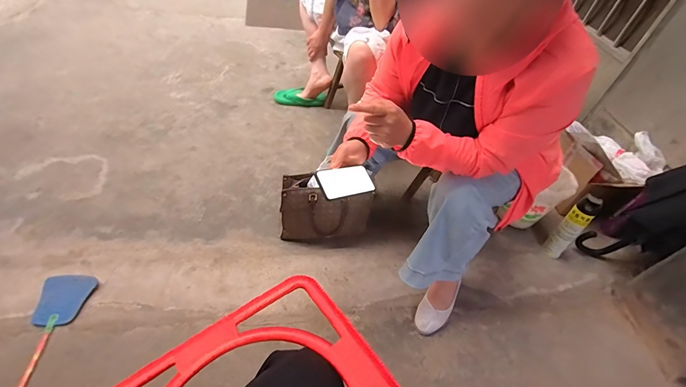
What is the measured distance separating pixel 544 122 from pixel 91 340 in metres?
1.156

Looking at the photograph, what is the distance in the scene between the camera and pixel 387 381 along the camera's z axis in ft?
1.266

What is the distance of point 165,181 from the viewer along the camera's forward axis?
1.289 meters

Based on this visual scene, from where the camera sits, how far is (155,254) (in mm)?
1055

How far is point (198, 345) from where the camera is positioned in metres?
0.439

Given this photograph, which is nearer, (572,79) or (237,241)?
(572,79)

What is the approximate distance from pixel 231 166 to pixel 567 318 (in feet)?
4.304

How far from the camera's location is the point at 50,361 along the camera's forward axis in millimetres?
799

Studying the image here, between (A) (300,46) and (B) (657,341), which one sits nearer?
(B) (657,341)

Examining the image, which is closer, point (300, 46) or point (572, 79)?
point (572, 79)

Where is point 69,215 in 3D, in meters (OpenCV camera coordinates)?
(-0.956, 0.078, 1.150)

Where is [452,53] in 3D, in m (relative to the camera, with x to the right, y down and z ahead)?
(0.221, -0.283, 0.667)

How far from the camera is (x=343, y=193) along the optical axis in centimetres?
75.8

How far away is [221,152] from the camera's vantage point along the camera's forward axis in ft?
4.732

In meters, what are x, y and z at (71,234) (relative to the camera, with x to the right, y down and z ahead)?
(-0.909, 0.136, 1.102)

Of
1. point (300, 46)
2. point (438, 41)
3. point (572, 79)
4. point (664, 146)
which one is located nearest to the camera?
point (572, 79)

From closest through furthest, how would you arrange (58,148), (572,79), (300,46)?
(572,79), (58,148), (300,46)

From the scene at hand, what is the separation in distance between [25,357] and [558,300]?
4.872 feet

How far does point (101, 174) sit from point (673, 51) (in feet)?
6.968

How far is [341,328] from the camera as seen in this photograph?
0.437 m

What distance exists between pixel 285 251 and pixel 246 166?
47.4 cm

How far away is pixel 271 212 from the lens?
123.4 centimetres

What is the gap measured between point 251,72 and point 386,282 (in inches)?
57.80
